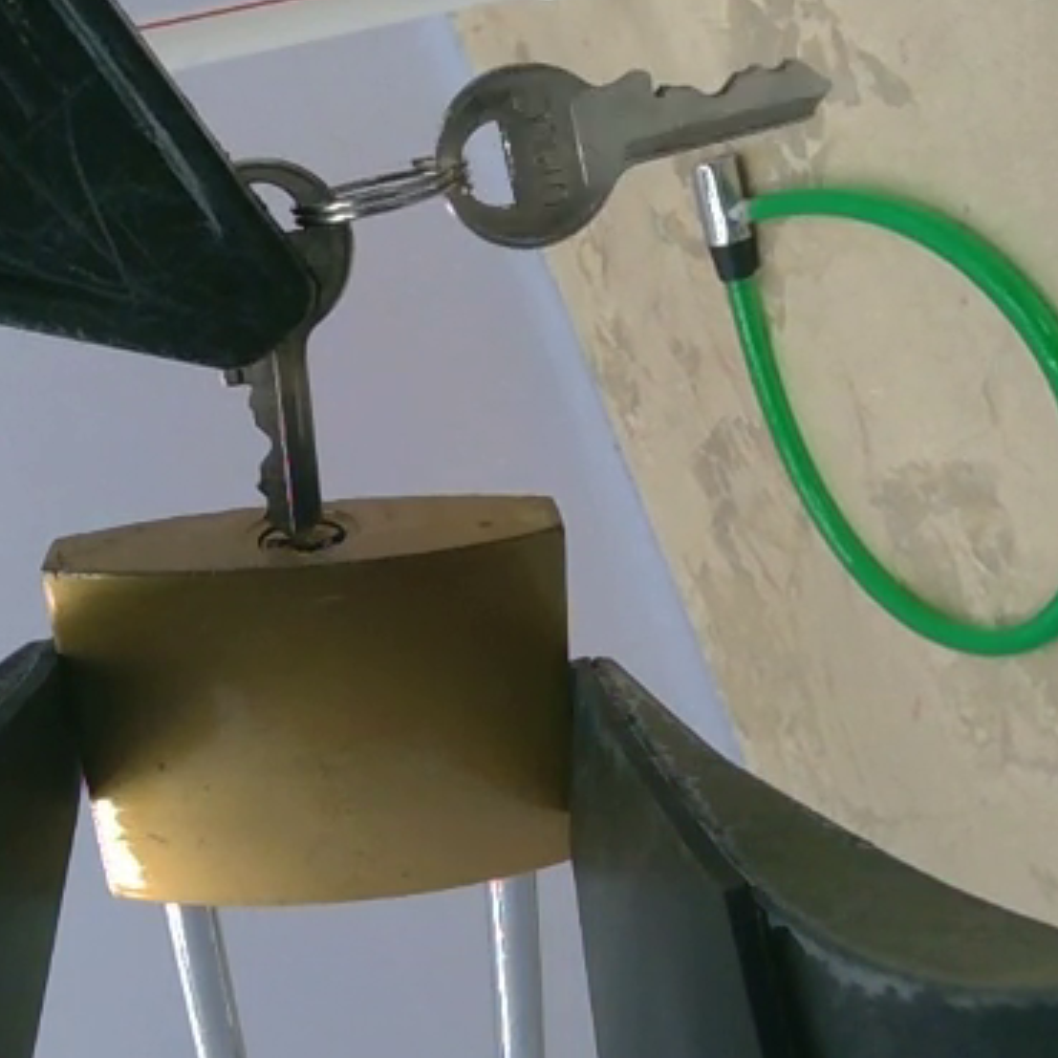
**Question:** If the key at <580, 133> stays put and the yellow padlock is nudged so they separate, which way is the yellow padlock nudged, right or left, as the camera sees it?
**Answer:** left

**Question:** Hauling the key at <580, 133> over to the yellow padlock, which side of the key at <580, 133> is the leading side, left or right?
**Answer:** left

